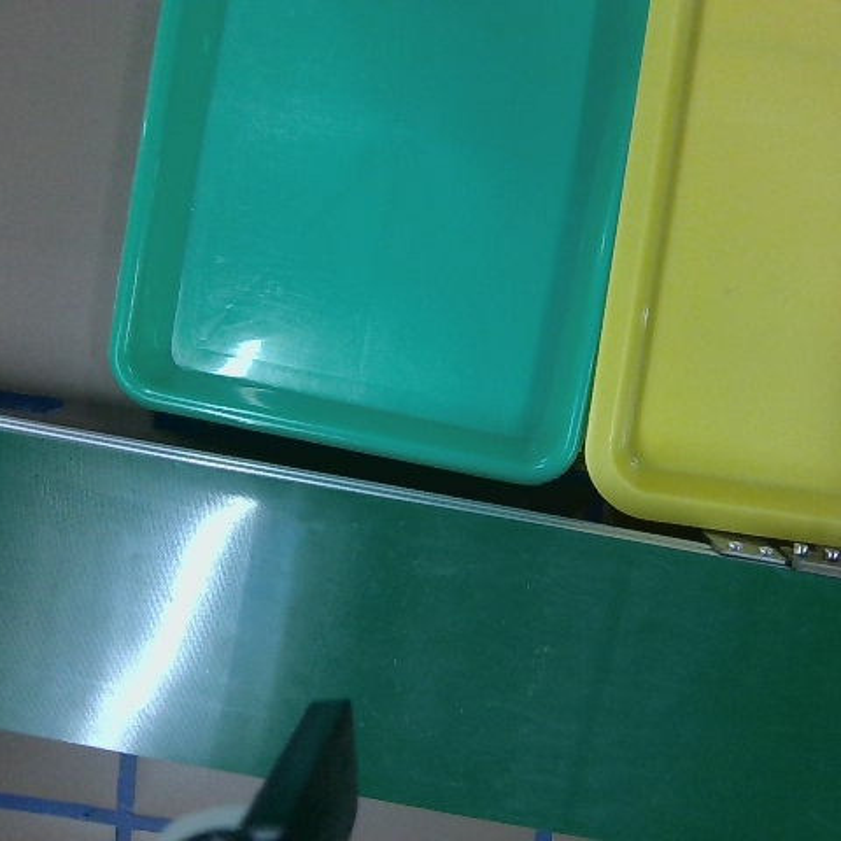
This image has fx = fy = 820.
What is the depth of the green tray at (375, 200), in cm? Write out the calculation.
True size ≈ 24.5 cm
Edge pixels: (138, 173), (612, 245)
Size in pixels = √((612 − 138)² + (245 − 173)²) = 479 px
Distance = focal length × true size ÷ size in pixels = 820 × 24.5 ÷ 479 = 41.9 cm
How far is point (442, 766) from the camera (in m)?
0.393
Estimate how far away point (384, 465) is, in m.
0.441
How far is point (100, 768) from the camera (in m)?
0.470
